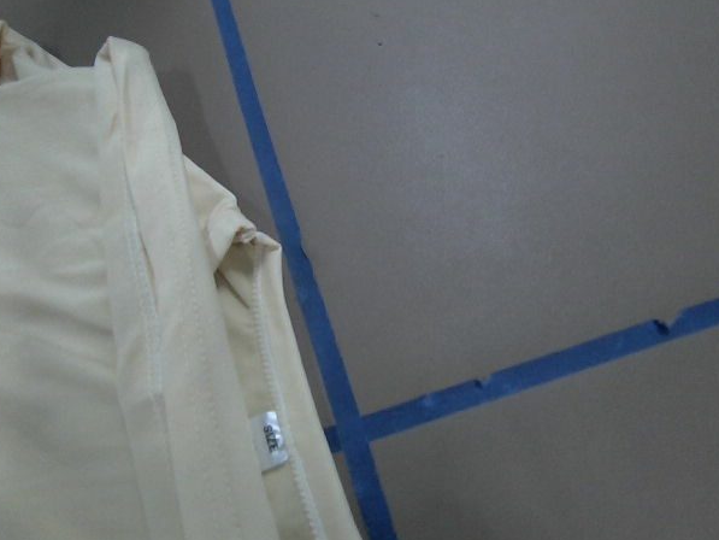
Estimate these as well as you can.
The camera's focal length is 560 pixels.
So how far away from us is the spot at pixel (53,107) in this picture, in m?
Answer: 0.295 meters
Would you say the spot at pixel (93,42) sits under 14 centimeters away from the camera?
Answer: No
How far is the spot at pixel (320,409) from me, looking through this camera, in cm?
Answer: 21.7 centimeters
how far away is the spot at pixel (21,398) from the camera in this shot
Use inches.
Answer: 9.1 inches
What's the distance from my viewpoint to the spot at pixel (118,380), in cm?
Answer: 22.9 centimeters
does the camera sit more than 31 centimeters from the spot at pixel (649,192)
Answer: No
